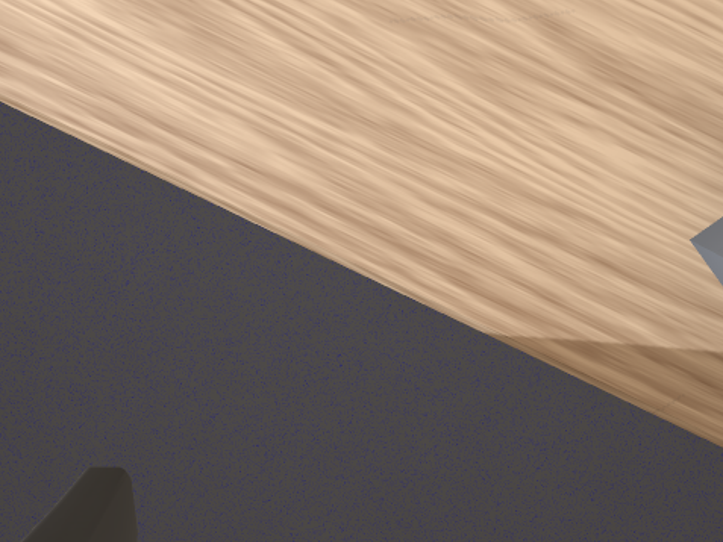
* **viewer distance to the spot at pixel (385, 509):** 36 inches.
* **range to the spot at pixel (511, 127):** 6 inches.
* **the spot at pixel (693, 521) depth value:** 35 inches.
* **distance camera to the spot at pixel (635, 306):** 6 inches.
